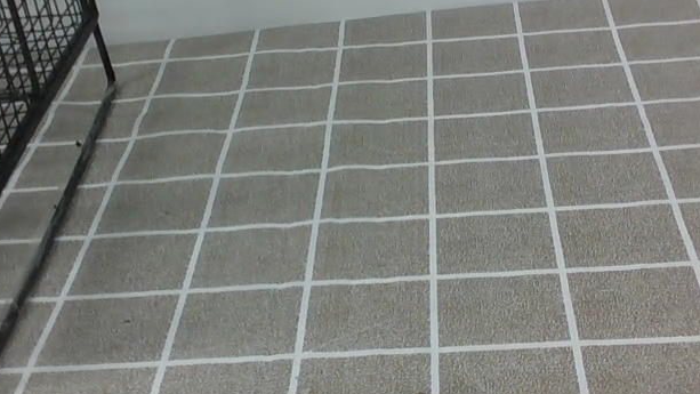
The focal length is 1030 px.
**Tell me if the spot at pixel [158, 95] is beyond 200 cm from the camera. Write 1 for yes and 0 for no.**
0

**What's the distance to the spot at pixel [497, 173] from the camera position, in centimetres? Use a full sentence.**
Along the camera's viewing axis, the spot at pixel [497, 173] is 52.4 cm out.

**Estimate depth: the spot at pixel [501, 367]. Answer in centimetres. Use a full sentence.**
The estimated depth of the spot at pixel [501, 367] from the camera is 40.8 cm.

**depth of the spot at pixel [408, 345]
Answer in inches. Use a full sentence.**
The spot at pixel [408, 345] has a depth from the camera of 16.8 in.

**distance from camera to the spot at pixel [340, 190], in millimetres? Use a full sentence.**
The distance between the lens and the spot at pixel [340, 190] is 530 mm.

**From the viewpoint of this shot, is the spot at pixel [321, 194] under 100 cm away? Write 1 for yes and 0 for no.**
1

